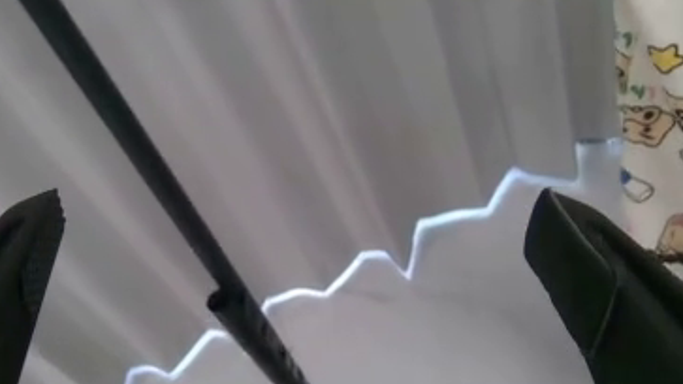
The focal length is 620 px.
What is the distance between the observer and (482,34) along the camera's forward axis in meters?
1.202

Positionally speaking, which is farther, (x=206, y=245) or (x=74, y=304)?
(x=74, y=304)

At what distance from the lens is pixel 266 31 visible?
1034mm

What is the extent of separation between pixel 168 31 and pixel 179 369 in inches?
31.44

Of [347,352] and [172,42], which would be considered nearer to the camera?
[172,42]

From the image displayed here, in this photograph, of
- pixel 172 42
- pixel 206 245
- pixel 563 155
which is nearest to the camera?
pixel 206 245

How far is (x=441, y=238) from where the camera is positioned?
1.433m

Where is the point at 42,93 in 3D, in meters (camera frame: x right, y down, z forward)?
(-0.478, -0.160, 0.926)

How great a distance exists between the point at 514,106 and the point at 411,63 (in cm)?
28.1

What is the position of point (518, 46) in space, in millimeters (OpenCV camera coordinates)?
(329, -275, 1233)

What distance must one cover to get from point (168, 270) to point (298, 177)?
0.325 m

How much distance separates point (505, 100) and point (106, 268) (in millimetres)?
882

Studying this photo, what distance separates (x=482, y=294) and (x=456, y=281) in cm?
6.4

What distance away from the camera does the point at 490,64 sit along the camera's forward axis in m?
1.253

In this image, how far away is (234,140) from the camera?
1.132 metres

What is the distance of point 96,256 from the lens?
1.138 metres

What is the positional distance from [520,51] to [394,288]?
54.7 centimetres

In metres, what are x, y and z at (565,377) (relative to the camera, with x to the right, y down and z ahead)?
(0.394, 0.332, 1.137)

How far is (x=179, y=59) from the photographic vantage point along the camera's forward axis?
3.283 feet

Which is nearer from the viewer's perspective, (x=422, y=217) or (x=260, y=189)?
(x=260, y=189)

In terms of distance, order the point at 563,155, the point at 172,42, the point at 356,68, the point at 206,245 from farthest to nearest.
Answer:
the point at 563,155, the point at 356,68, the point at 172,42, the point at 206,245

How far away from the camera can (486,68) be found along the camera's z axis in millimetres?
1254

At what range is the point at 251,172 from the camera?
3.890ft
